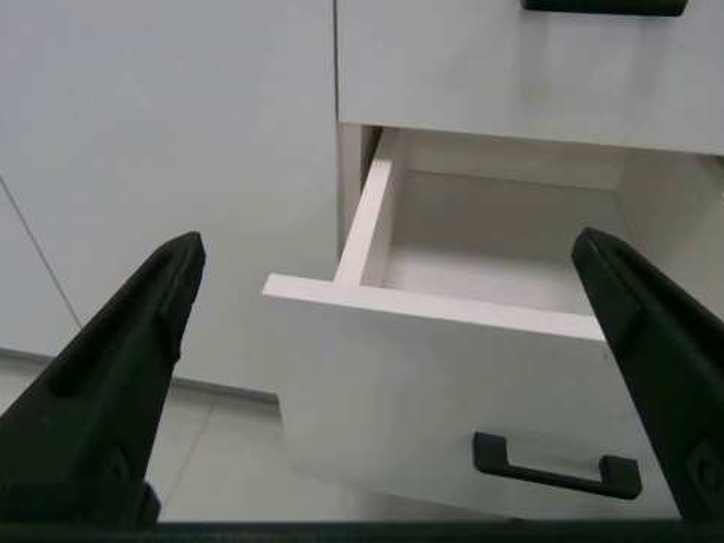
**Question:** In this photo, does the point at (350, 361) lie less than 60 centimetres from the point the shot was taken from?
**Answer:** yes

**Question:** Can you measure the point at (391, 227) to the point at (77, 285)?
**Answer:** 40.8 centimetres

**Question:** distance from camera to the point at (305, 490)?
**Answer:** 70.8 centimetres

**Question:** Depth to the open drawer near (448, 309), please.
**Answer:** 24.8 centimetres

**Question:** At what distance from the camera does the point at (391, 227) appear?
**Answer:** 53.3 centimetres

